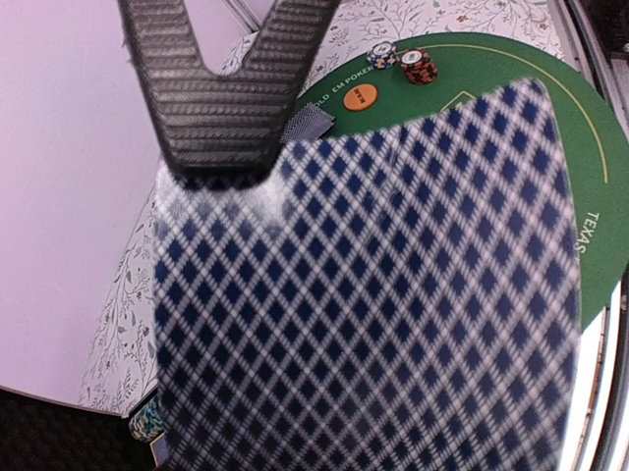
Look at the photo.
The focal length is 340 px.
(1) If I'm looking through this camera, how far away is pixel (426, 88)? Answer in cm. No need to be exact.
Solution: 38 cm
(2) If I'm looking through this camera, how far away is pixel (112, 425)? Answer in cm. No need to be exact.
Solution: 34 cm
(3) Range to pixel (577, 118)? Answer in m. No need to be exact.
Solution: 0.26 m
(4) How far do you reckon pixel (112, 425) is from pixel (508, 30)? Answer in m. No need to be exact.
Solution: 0.76 m
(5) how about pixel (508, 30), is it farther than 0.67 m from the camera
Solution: no
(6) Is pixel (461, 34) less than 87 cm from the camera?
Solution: yes
